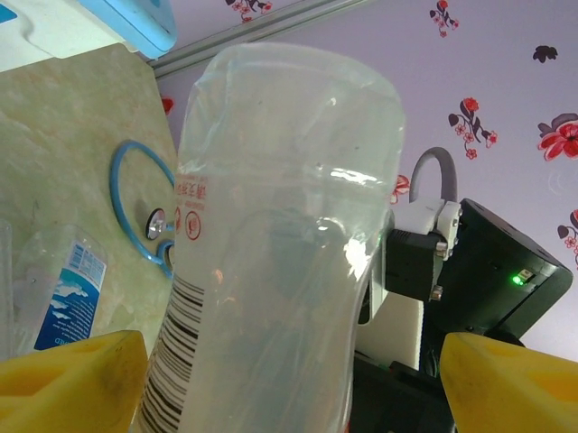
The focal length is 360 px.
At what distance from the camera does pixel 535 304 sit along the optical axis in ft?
0.618

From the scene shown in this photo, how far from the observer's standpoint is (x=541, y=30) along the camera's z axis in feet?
2.119

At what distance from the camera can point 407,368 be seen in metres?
0.138

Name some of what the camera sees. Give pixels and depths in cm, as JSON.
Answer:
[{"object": "blue-labelled bottle", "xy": [68, 299], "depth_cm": 25.1}]

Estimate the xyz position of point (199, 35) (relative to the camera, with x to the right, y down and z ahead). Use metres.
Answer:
(-0.174, -0.349, 0.681)

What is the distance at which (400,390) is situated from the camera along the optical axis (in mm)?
126

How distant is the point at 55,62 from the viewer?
15.93 inches

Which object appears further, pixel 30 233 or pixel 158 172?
pixel 158 172

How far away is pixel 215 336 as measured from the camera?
3.01 inches

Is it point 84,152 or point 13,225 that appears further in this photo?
point 84,152

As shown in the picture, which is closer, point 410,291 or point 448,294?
point 410,291

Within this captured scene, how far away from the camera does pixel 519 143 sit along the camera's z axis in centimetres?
65.6

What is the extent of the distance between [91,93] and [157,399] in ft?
1.579

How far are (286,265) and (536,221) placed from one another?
0.739 m

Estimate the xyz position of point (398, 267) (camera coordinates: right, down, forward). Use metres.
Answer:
(0.038, 0.018, 0.121)

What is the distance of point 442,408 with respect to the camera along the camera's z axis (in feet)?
0.388

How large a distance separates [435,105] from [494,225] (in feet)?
1.911

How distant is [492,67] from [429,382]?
0.711m
